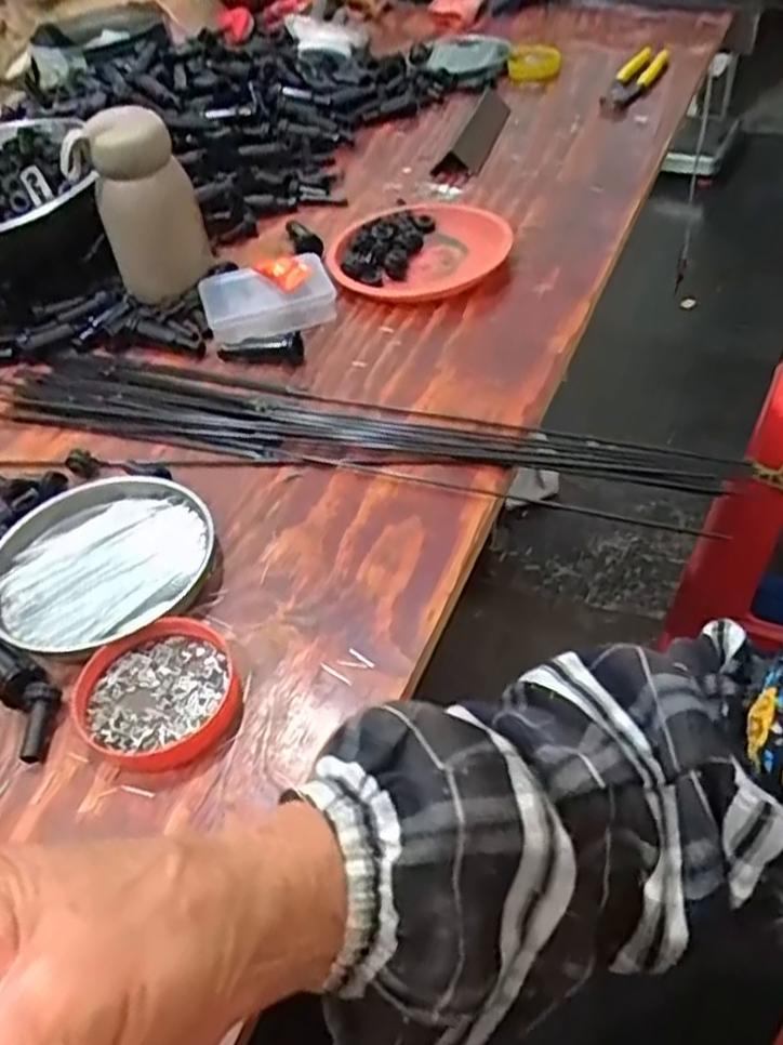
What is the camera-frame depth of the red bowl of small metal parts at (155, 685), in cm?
41.8
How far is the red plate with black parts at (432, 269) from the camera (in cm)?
70.2
